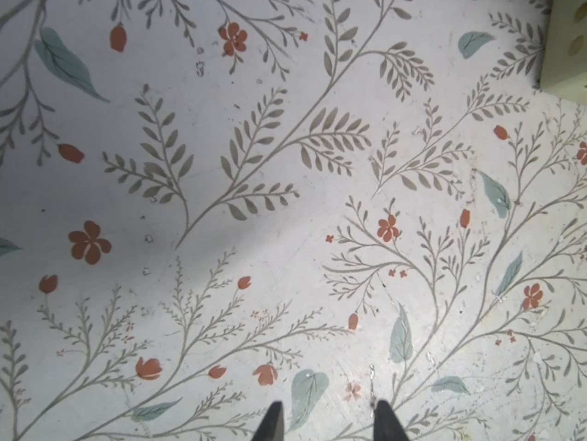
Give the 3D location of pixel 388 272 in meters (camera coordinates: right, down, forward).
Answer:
(0.053, 0.027, 0.165)

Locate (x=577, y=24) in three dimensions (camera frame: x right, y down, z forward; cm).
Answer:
(14.5, -9.3, 14.8)

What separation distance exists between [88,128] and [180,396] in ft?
0.401

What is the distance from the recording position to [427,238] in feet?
0.547

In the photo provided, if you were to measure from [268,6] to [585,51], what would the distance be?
0.510 feet

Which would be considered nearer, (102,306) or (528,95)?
(102,306)

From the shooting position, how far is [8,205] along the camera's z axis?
5.71 inches

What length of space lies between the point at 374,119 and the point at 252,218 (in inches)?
3.10

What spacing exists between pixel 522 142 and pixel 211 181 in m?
0.176

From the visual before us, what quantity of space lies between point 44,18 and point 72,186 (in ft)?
0.208

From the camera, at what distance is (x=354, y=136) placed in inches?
6.30

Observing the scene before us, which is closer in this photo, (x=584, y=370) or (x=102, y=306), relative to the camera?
(x=102, y=306)

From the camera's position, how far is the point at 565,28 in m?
0.155

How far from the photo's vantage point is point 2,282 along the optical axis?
14.6 centimetres

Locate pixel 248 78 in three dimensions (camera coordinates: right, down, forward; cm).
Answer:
(-2.0, -6.2, 15.4)

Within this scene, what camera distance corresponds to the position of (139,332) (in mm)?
152

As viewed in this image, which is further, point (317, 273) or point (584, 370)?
point (584, 370)

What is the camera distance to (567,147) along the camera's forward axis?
0.175m

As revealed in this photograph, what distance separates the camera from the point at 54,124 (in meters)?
0.146

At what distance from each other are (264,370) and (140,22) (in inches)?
6.33

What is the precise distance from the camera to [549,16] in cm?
17.0
